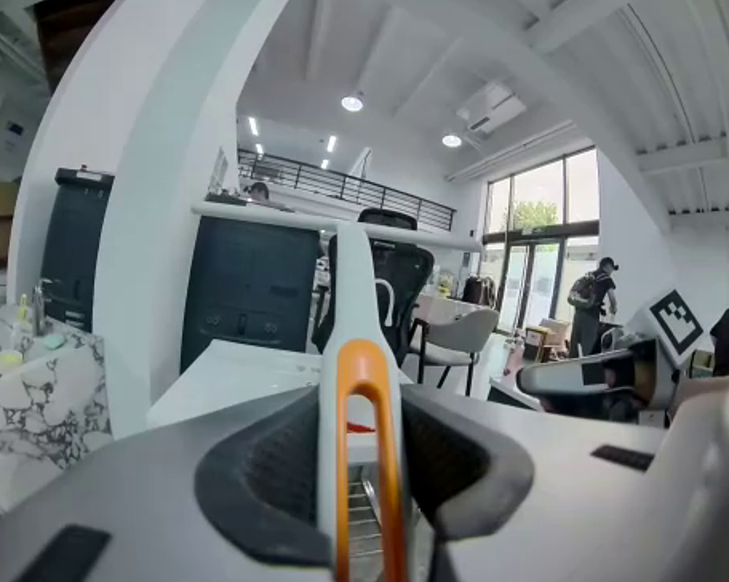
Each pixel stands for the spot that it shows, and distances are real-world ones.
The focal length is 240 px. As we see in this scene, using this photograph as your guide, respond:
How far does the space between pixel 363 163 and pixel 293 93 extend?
8.567ft

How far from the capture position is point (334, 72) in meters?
4.424

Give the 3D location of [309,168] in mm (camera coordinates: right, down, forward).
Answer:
(-1391, -3098, 5542)

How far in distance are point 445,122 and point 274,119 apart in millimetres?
4410

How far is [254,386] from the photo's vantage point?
2.088 feet

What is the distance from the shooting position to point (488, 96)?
3922 mm

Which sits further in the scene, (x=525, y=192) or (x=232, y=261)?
(x=525, y=192)

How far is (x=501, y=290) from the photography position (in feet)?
18.429

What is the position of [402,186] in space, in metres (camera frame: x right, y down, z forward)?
(1.038, -2.827, 6.118)

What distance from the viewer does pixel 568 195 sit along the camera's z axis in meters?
4.134

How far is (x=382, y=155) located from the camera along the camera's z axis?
5827 millimetres

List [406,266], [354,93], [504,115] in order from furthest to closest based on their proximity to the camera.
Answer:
1. [354,93]
2. [504,115]
3. [406,266]

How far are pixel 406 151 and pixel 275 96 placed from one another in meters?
3.758

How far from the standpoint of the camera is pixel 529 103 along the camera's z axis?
3.778m

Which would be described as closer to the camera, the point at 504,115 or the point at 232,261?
the point at 232,261

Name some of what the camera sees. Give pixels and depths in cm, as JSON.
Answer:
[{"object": "squeegee", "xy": [358, 341], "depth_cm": 10.9}]

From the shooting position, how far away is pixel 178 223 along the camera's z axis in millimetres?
586

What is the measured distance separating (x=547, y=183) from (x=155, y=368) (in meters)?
6.919
